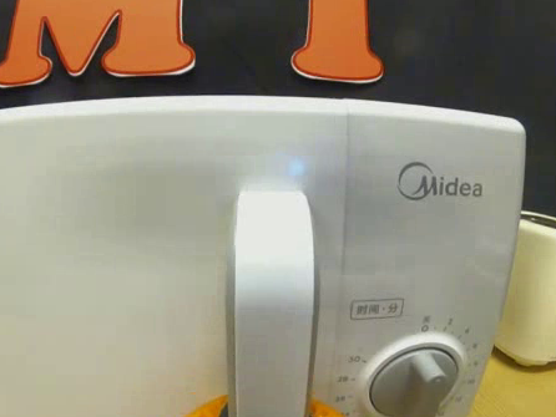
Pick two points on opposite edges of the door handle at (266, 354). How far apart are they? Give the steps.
True span: about 2.3 cm
Edge pixels: (227, 354), (312, 354)
Span in the image = 312 - 227 = 85 px
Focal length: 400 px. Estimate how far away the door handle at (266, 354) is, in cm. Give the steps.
Depth = focal length * true span / span in the image = 400 * 2.3 / 85 = 10.8 cm
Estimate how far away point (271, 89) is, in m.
0.578
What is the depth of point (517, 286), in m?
0.333
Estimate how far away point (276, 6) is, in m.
0.554
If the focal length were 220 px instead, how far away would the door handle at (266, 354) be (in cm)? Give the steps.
Depth = focal length * true span / span in the image = 220 * 2.3 / 85 = 6.0 cm
